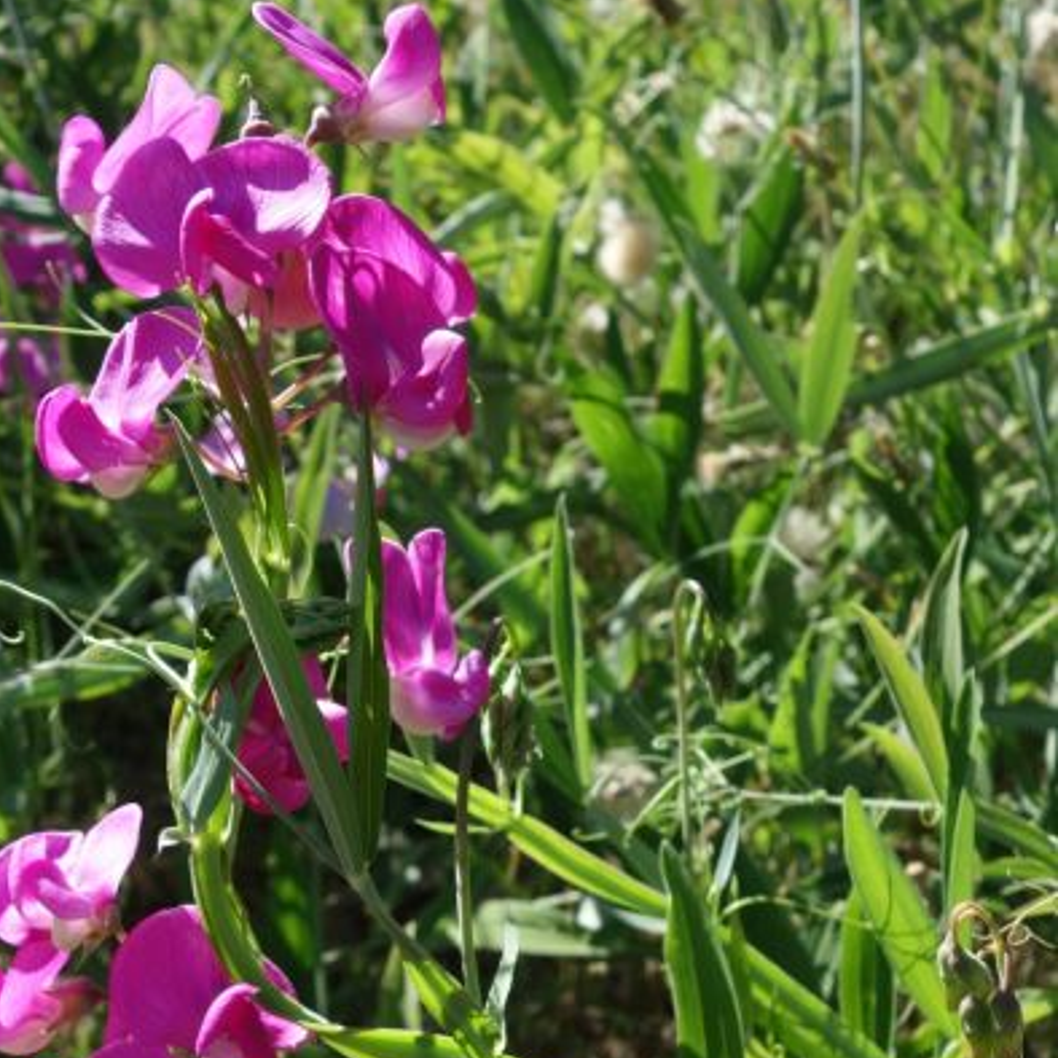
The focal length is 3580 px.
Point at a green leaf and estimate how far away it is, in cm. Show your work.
Location: (280, 669)
Edge pixels: (178, 428), (361, 868)
Apparent size = sqrt((361 - 178)^2 + (868 - 428)^2) = 477 px
True size: about 6.3 cm
Depth = focal length * true size / apparent size = 3580 * 6.3 / 477 = 47.3 cm
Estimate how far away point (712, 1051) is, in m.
0.556
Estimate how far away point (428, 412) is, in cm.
50.0
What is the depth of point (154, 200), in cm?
48.6
